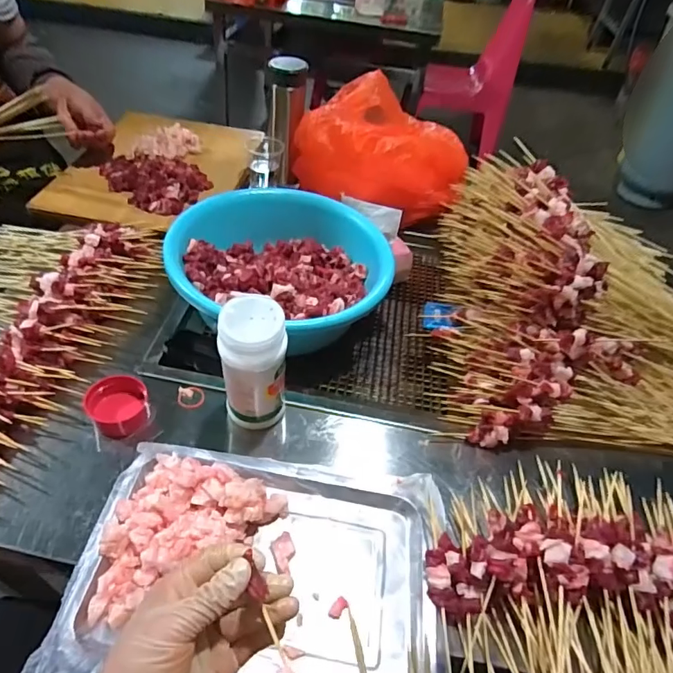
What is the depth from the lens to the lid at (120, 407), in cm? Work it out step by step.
Opposite edges: (83, 406), (149, 407)
True size across the view: about 7.5 cm
Size in the image = sqrt((149 - 83)^2 + (407 - 406)^2) = 66 px
Focal length: about 460 px
Distance = focal length * true size / size in the image = 460 * 7.5 / 66 = 52.3 cm
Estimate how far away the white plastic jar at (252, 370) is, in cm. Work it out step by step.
Opposite edges: (254, 294), (254, 430)
True size across the view: about 13.9 cm
Size in the image = 430 - 294 = 136 px
Distance = focal length * true size / size in the image = 460 * 13.9 / 136 = 47.0 cm
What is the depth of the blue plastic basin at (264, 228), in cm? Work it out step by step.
Opposite edges: (163, 270), (395, 270)
True size across the view: about 31.9 cm
Size in the image = 395 - 163 = 232 px
Distance = focal length * true size / size in the image = 460 * 31.9 / 232 = 63.2 cm
